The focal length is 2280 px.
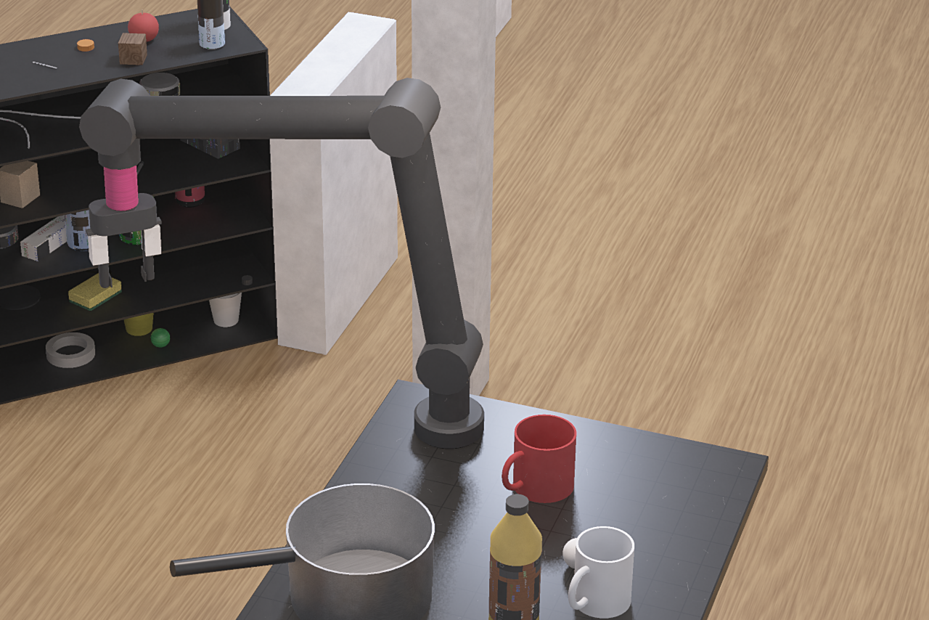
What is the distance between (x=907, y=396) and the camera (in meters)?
4.99

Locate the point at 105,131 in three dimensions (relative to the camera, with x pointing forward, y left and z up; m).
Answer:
(3.278, 0.516, 0.257)

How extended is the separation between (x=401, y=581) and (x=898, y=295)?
2.61m

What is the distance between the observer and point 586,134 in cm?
600.7

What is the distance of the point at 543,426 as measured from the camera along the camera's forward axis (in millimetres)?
3340

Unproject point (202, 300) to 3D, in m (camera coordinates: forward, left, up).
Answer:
(5.019, 0.576, 0.022)

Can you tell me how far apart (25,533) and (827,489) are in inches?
64.22

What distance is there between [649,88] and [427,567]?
3374 mm

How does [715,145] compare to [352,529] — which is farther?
[715,145]

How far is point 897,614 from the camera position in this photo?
171.80 inches

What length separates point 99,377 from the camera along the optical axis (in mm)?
5009

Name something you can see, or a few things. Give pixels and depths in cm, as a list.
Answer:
- bottle (515, 564): 299.2 cm
- mug (542, 459): 326.5 cm

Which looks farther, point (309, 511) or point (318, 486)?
point (318, 486)

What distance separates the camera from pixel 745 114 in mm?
6114

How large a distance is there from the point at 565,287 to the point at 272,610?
2.36 meters

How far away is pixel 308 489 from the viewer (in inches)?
184.26

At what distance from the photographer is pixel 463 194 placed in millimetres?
4661

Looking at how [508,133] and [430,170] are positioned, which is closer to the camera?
[430,170]
